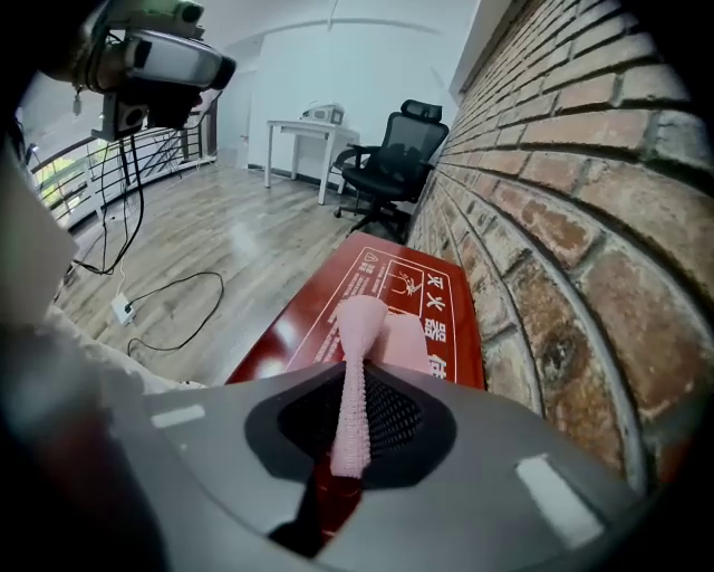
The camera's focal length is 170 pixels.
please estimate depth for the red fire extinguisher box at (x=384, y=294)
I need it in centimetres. 17.4
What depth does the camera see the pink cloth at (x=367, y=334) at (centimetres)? 11.5
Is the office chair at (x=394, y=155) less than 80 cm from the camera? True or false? false
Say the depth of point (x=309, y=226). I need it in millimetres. 1301
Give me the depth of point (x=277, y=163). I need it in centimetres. 207.8
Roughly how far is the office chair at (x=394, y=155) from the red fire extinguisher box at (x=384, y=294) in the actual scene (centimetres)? 156.6
